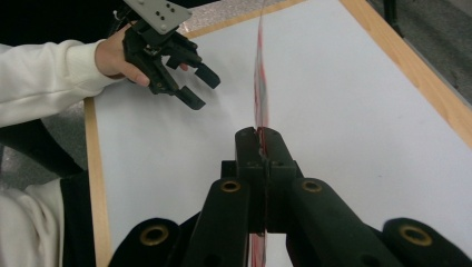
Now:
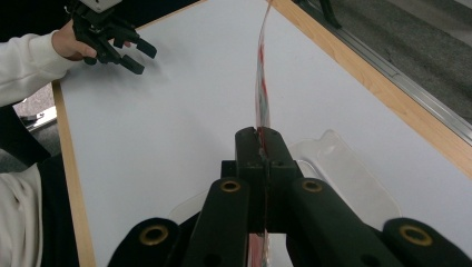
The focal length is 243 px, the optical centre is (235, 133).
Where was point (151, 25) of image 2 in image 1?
[209, 33]
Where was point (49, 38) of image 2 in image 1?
[92, 50]
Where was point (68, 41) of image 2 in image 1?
[115, 60]
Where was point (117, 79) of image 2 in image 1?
[164, 101]
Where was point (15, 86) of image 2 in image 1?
[42, 99]
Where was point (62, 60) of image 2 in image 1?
[102, 77]
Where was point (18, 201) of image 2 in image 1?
[37, 235]
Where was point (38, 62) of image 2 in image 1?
[73, 77]
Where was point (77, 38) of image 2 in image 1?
[127, 58]
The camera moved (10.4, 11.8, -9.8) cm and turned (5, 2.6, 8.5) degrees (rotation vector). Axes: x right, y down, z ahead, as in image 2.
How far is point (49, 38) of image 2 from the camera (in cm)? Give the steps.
Match in image 1: (92, 50)
Lens distortion: small
Corrected for the turn = (92, 50) rotated by (-5, -2.6, -8.5) degrees = (71, 94)
Shift in y = 94 - 38 = 56 px
Pixels from centre = 94 - 133 = -39 px
Depth = (focal length * move down - pixels from centre * move ahead) / shift = (243 * 11.8 - (-39) * (-9.8)) / 56 = (2867.4 - 382.2) / 56 = 2485.2 / 56 = 44.4 cm
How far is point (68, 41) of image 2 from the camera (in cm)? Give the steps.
Match in image 1: (115, 60)
Lens distortion: small
Corrected for the turn = (115, 60) rotated by (-5, -2.6, -8.5) degrees = (95, 100)
Shift in y = 100 - 41 = 59 px
Pixels from centre = 100 - 133 = -33 px
Depth = (focal length * move down - pixels from centre * move ahead) / shift = (243 * 11.8 - (-33) * (-9.8)) / 59 = (2867.4 - 323.4) / 59 = 2544 / 59 = 43.1 cm
